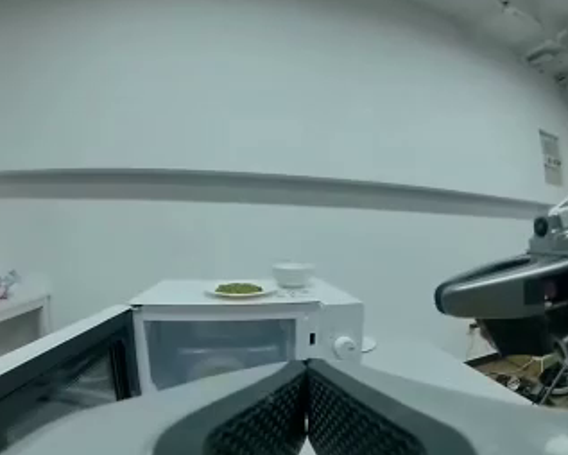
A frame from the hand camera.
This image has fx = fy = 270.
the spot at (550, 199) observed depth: 194.1 cm
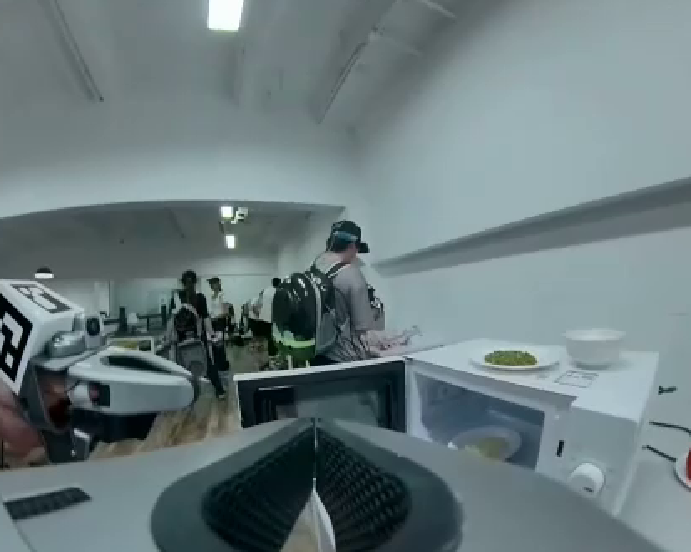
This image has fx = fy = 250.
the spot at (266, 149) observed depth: 249.7 cm
